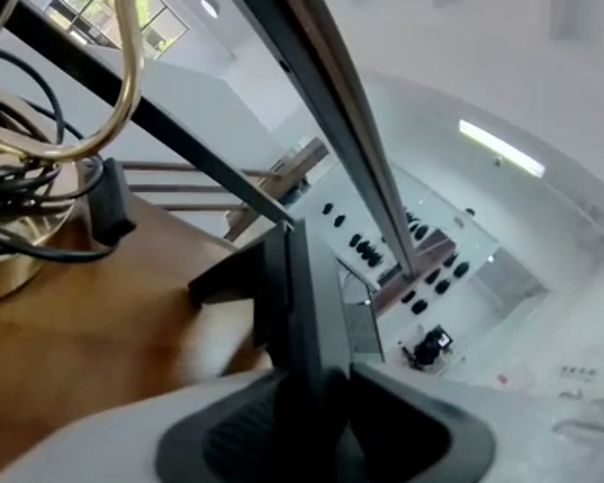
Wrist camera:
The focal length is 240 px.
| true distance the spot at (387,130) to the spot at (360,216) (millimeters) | 1697 |
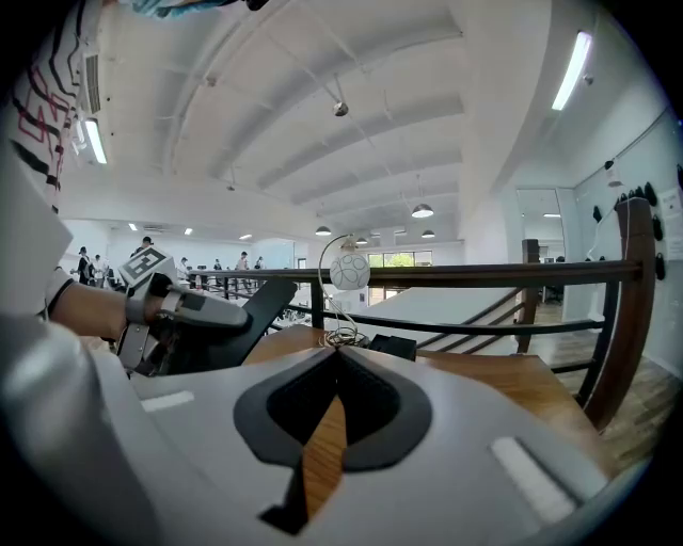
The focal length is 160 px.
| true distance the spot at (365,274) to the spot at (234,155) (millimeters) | 4824 |
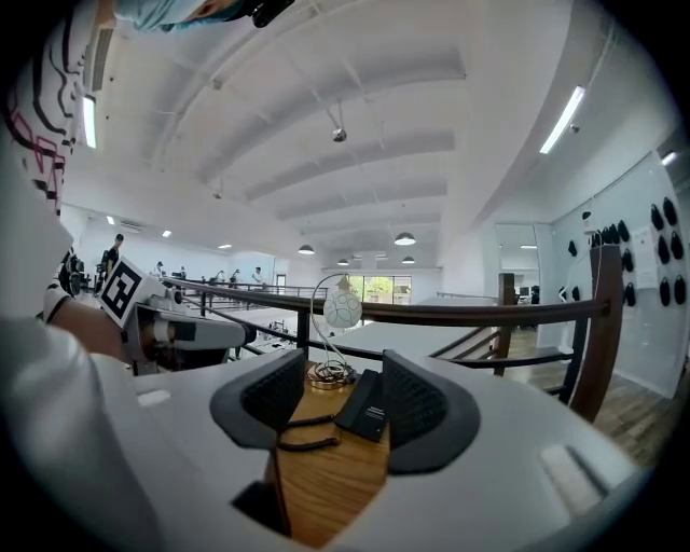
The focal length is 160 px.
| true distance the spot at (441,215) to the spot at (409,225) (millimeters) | 1188 |
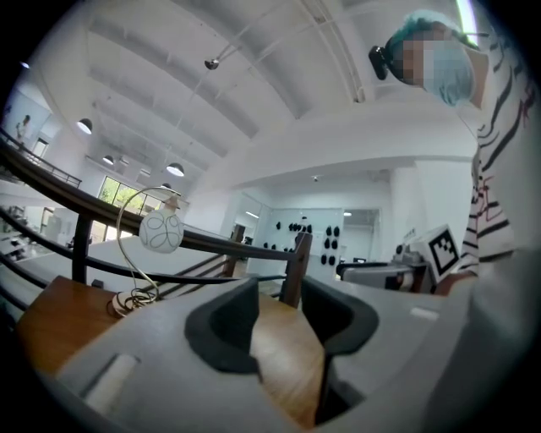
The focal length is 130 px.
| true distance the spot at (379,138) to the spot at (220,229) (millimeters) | 3827 |
